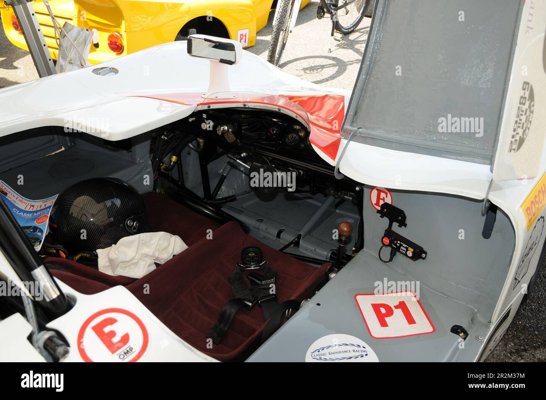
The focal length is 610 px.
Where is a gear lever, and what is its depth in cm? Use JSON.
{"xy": [340, 247], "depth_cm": 178.9}
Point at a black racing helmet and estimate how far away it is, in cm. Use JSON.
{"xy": [96, 215], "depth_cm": 188.4}
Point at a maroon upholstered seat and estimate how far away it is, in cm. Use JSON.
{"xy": [209, 290], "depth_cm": 197.1}
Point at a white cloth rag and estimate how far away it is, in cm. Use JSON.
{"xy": [139, 254], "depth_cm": 190.6}
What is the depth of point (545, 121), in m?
1.456
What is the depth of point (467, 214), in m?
1.452
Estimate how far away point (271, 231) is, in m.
2.362
